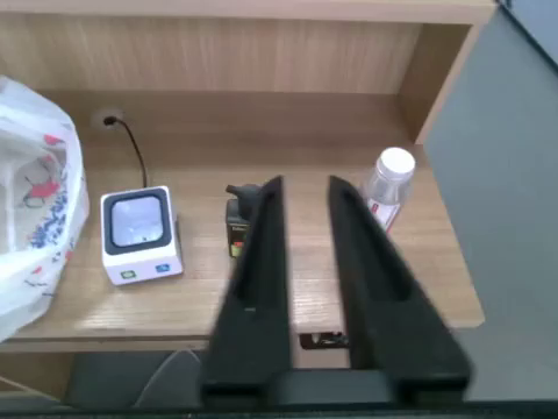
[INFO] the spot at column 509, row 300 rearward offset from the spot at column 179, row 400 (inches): 12
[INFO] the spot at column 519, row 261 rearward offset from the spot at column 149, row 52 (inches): 30
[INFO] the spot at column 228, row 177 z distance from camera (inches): 25
